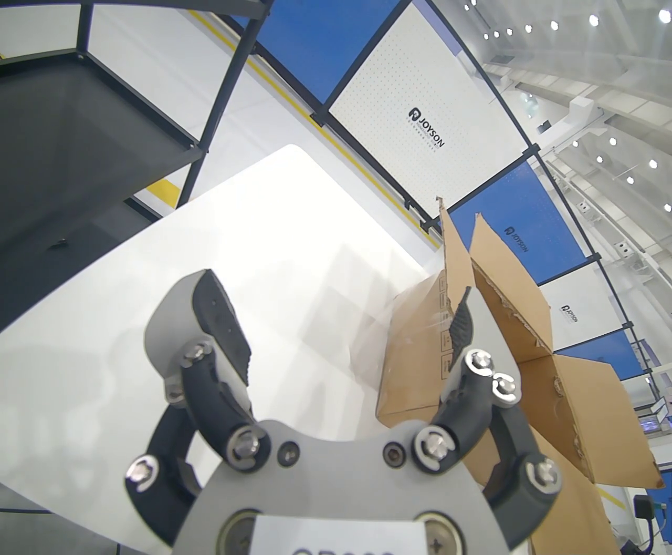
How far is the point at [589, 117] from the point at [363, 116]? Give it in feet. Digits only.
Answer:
16.7
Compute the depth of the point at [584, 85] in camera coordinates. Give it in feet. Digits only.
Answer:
14.8
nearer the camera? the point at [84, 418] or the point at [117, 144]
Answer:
point at [84, 418]
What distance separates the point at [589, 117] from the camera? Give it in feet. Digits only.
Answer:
13.6
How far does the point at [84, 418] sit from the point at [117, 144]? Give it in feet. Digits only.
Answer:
1.9
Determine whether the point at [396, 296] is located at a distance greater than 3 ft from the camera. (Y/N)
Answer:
N
